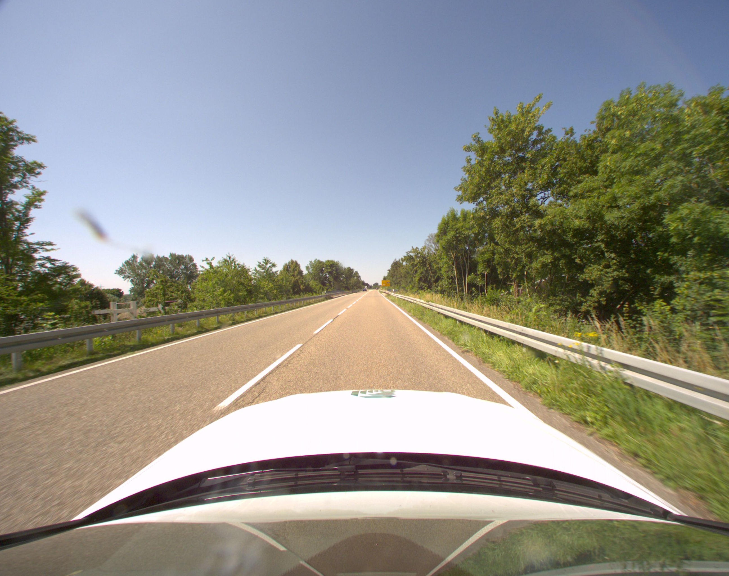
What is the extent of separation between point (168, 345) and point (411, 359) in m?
6.82

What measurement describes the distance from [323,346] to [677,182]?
29.2 ft

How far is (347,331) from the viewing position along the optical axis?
9.43m

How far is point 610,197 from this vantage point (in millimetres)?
7644

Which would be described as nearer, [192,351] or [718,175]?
[718,175]

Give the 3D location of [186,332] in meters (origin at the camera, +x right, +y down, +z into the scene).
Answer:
(-6.54, 1.63, 9.77)

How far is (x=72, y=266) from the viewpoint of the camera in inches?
540

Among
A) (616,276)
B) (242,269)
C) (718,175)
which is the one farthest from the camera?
(242,269)

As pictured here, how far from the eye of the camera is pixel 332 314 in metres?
16.0

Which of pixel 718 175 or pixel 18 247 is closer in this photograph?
pixel 718 175

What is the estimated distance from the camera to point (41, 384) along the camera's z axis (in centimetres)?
462

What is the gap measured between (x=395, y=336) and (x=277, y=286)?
27.9 m

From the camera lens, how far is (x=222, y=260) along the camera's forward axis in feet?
90.0

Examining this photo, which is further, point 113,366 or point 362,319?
point 362,319

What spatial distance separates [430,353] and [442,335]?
2.45 metres

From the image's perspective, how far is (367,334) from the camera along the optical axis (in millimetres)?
8755

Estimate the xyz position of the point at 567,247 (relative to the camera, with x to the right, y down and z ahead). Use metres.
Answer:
(8.92, -1.75, 12.32)

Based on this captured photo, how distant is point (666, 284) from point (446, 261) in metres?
16.7

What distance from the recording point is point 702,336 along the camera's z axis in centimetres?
440

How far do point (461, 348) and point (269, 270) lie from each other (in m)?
29.3

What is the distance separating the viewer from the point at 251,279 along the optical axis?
28340 millimetres

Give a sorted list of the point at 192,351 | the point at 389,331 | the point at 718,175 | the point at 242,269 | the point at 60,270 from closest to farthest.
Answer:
the point at 718,175 → the point at 192,351 → the point at 389,331 → the point at 60,270 → the point at 242,269

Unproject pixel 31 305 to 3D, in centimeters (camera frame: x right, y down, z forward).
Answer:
(-1384, 79, 1118)
